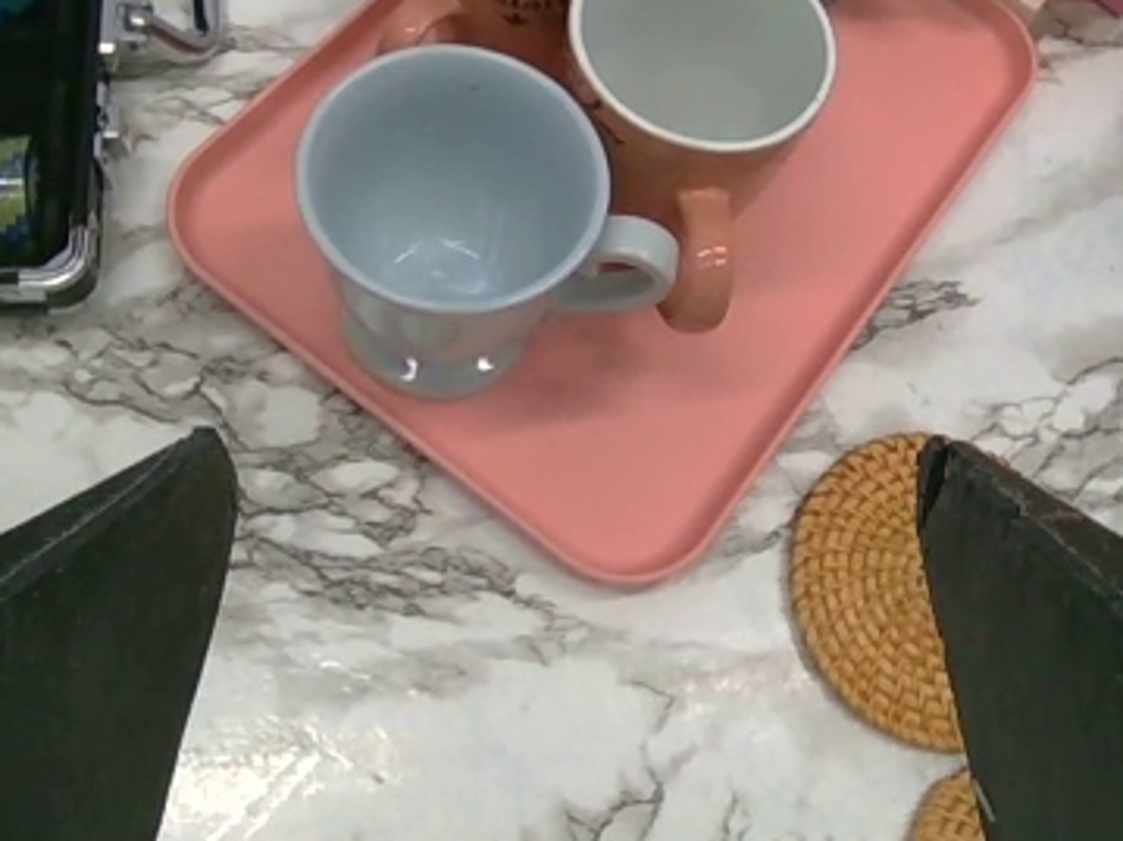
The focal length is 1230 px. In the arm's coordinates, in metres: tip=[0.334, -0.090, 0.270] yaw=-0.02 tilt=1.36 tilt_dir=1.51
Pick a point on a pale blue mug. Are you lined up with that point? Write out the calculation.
Pale blue mug: pixel (452, 211)
Going straight down, the gripper lands at: (450, 759)
Gap right in the image ≈ -0.011 m
Gap up in the image ≈ 0.161 m
Image right, in the arm's axes = (cos(yaw), sin(yaw)) = (cos(-0.02), sin(-0.02)) = (1.000, -0.020)
Image up, in the arm's axes = (-sin(yaw), cos(yaw)) = (0.020, 1.000)
Move = gap right × image right + gap up × image up = -0.011 × (1.000, -0.020) + 0.161 × (0.020, 1.000) = (-0.008, 0.161) m
New position = tip + move = (0.334, -0.090) + (-0.008, 0.161) = (0.326, 0.071) m
Distance to move = √((-0.008)² + 0.161²) = 0.161 m
Lined up (within 0.02 m)? 0.161 ≥ 0.02, so no
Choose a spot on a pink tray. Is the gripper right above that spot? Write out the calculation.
Pink tray: pixel (868, 226)
Going straight down, the gripper lands at: (450, 759)
Gap right in the image ≈ 0.148 m
Gap up in the image ≈ 0.197 m
Image right, in the arm's axes = (cos(yaw), sin(yaw)) = (cos(-0.02), sin(-0.02)) = (1.000, -0.020)
Image up, in the arm's axes = (-sin(yaw), cos(yaw)) = (0.020, 1.000)
Move = gap right × image right + gap up × image up = 0.148 × (1.000, -0.020) + 0.197 × (0.020, 1.000) = (0.152, 0.194) m
New position = tip + move = (0.334, -0.090) + (0.152, 0.194) = (0.486, 0.104) m
Distance to move = √(0.152² + 0.194²) = 0.246 m
Lined up (within 0.02 m)? 0.246 ≥ 0.02, so no
